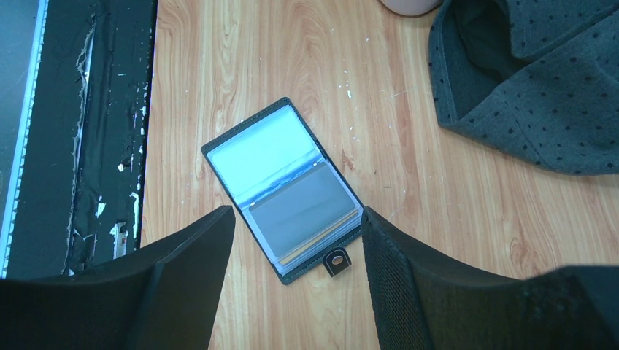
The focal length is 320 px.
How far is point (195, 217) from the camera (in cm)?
30.2
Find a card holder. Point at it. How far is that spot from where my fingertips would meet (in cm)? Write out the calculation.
Where the fingertips would meet: pixel (294, 214), depth ≈ 14.9 cm
Card holder: pixel (297, 203), depth ≈ 29.0 cm
Forward = object depth − fingertip depth = 29.0 − 14.9 = 14.1 cm
Right of the fingertips ≈ -0.3 cm
Down from the fingertips ≈ 0.9 cm
Straight-line distance = √(forward² + right² + down²) = √(14.1² + (-0.3)² + 0.9²) = 14.1 cm
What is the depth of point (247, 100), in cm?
33.0
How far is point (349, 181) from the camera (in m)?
0.310
